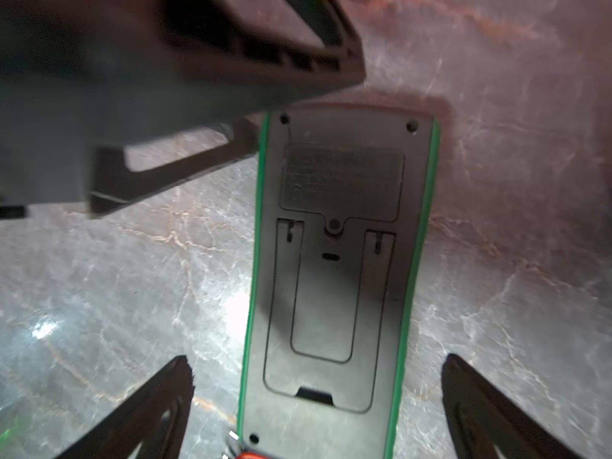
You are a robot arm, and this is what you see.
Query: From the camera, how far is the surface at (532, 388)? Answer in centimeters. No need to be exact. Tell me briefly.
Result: Measured from the camera, the surface at (532, 388) is 14 cm away.
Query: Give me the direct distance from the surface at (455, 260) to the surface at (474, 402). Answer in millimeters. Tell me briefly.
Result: The 3D distance between the surface at (455, 260) and the surface at (474, 402) comes to 79 mm.
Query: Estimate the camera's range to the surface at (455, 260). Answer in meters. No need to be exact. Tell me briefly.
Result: Looking through the camera, the surface at (455, 260) is about 0.14 m away.
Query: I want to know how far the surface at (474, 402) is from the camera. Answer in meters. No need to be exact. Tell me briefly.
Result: The surface at (474, 402) lies at roughly 0.07 m from the camera.
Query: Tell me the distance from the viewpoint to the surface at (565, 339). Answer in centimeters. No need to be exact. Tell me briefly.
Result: The range from the camera to the surface at (565, 339) is 13 cm.
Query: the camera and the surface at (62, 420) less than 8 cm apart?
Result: Nope
